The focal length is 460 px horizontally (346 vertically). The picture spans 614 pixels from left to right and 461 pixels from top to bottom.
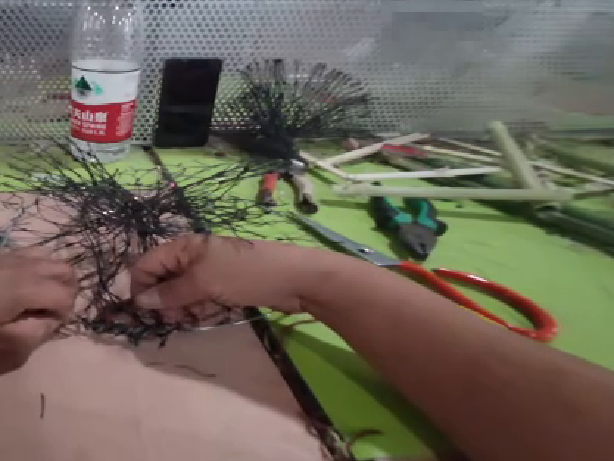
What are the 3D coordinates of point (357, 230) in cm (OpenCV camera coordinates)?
(4.6, -0.1, 56.1)

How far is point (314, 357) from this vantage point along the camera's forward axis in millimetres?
359

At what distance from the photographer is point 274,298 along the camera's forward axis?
31.5cm

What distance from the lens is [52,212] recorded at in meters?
0.45

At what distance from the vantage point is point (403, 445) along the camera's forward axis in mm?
312

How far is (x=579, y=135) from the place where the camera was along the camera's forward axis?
1.11 metres

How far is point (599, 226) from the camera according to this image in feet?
2.19

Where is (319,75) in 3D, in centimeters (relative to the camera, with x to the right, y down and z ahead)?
(1.9, -30.0, 74.4)

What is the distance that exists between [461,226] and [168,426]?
448 millimetres

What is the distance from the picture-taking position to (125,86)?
1.780ft

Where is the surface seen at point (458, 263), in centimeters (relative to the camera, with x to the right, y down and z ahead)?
(12.5, 3.9, 55.0)

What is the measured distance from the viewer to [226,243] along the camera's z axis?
1.030 feet

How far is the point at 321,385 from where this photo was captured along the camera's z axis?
33.6cm
